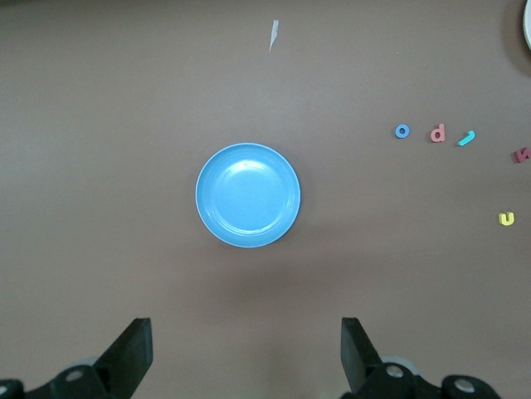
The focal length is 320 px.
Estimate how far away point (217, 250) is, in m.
0.642
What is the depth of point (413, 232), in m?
0.625
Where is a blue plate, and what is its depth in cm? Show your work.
Location: (247, 189)
Edge pixels: (248, 143), (248, 247)
Span in the image = 247 − 143 = 104 px
Actual span ≈ 19.6 cm
Depth = focal length × actual span / span in the image = 320 × 19.6 / 104 = 60.3 cm
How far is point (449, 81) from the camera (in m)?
0.584
